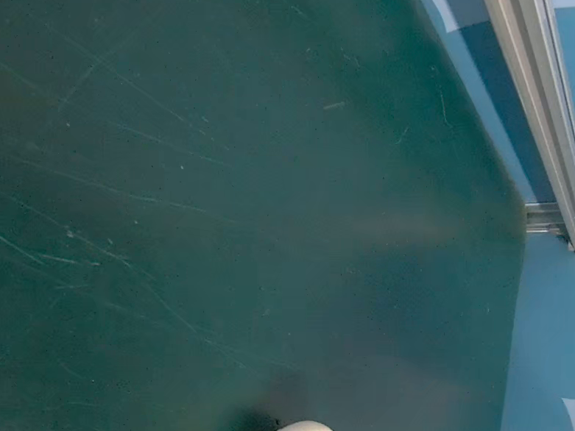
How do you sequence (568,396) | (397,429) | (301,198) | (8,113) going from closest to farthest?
1. (8,113)
2. (301,198)
3. (397,429)
4. (568,396)

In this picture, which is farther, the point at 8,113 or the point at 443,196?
the point at 443,196

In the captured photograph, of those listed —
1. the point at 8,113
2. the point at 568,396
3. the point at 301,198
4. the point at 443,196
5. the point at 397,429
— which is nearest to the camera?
the point at 8,113

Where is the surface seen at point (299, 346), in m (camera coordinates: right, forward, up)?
(0.007, 0.277, -0.072)

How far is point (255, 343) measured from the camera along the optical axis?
0.25m

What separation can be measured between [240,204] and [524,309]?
24.98 inches

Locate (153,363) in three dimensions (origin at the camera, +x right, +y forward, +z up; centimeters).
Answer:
(-5.5, 19.8, -5.8)

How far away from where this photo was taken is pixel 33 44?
0.17m

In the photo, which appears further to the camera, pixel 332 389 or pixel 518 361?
pixel 518 361

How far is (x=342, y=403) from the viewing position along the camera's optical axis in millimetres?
314

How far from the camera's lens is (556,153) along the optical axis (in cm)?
48.9

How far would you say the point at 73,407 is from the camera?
171 millimetres

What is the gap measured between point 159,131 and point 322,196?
0.12 m

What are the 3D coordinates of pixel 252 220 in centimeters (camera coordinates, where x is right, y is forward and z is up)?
(-1.7, 25.1, -0.5)

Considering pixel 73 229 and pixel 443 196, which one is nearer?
pixel 73 229

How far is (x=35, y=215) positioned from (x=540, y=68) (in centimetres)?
35.2

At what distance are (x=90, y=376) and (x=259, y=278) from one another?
9.8 cm

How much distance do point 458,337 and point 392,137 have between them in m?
0.24

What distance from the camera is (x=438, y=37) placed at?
0.45 meters

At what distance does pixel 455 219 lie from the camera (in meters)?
0.48

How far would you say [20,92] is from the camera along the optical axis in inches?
6.67

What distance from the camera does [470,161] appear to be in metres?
0.52

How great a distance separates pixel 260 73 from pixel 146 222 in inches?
3.83
